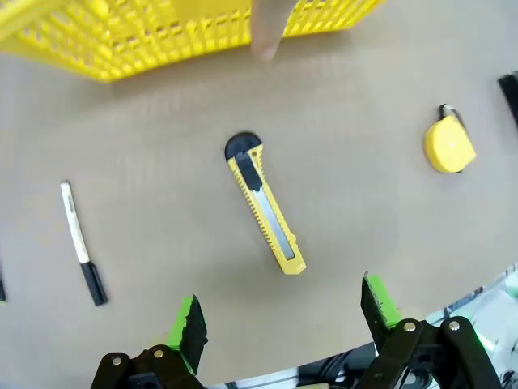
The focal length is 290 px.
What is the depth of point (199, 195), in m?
0.278
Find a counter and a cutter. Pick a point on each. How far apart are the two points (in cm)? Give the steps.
Counter: at (364, 219), depth: about 28.9 cm
Cutter: at (264, 207), depth: about 27.6 cm
Offset across the image: about 10.5 cm
Depth offset = 28.9 - 27.6 = 1.3 cm
Straight-line distance = sqrt(offset across the image^2 + depth offset^2) = sqrt(10.5^2 + 1.3^2) = 10.6 cm
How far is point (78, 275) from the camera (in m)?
0.273
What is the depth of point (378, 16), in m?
0.283
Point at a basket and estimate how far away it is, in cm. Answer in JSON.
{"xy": [161, 36], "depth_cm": 19.9}
